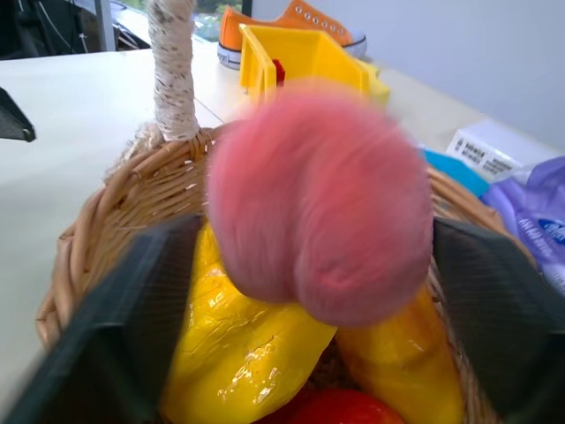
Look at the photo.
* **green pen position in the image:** can't see any green pen
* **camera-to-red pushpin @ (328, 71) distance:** no red pushpin visible
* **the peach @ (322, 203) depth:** 8 centimeters
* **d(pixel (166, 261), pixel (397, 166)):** 6 centimeters
